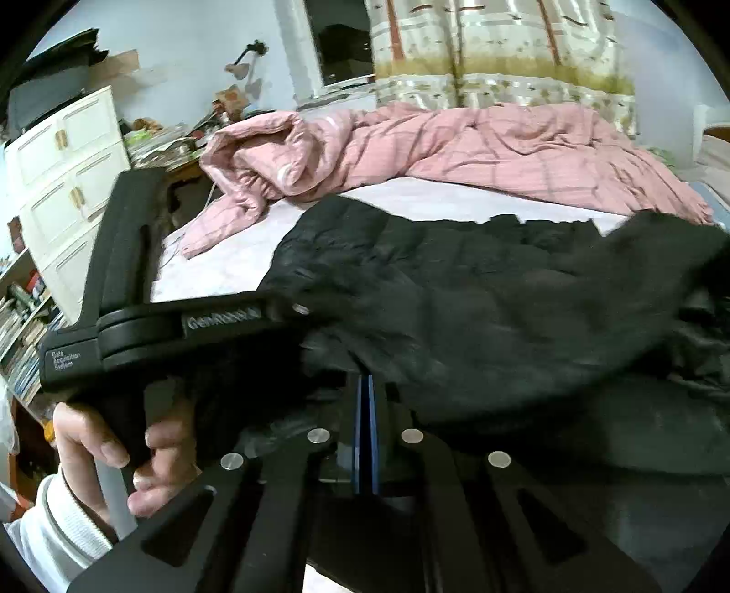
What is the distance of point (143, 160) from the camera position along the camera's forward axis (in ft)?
2.833

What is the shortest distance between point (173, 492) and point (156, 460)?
0.018 meters

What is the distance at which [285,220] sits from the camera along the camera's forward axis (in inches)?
21.34

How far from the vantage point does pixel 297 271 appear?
0.883ft

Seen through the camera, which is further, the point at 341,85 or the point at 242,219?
the point at 341,85

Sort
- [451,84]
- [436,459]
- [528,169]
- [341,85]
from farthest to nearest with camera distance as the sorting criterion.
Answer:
[341,85] > [451,84] > [528,169] > [436,459]

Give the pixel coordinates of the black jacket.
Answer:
(502, 319)

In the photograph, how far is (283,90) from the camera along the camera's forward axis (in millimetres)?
1275

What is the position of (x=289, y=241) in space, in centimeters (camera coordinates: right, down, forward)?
(-8.0, -7.0, 28.6)

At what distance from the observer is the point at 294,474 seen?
2.43 inches

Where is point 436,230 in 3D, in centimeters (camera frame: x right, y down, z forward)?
(8.1, -8.6, 29.7)

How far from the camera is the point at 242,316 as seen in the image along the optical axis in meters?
0.103

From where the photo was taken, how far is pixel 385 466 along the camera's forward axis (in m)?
0.068

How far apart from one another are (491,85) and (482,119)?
0.486 m

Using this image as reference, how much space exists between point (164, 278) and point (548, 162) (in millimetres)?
812

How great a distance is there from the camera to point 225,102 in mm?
1232

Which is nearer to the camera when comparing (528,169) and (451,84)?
(528,169)

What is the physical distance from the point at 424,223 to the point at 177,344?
0.957 feet
